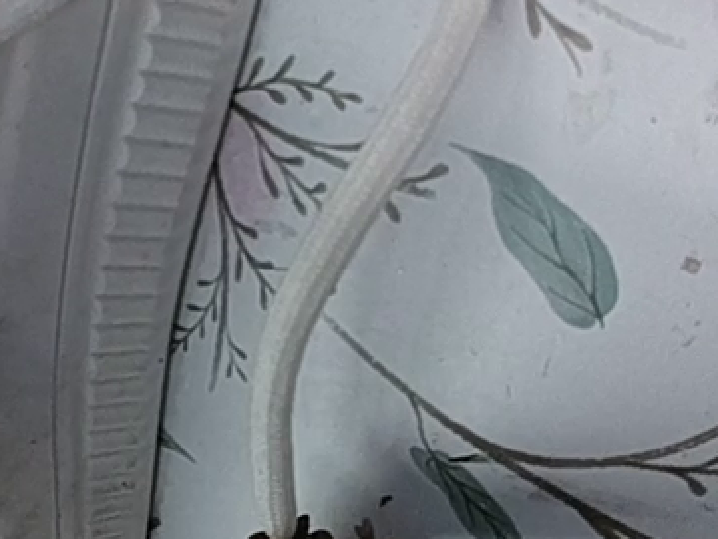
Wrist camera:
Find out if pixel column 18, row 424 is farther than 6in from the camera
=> no
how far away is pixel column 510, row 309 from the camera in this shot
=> about 3.4in
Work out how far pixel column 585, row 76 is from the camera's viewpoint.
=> about 3.0in
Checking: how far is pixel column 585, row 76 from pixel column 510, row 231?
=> about 0.8in
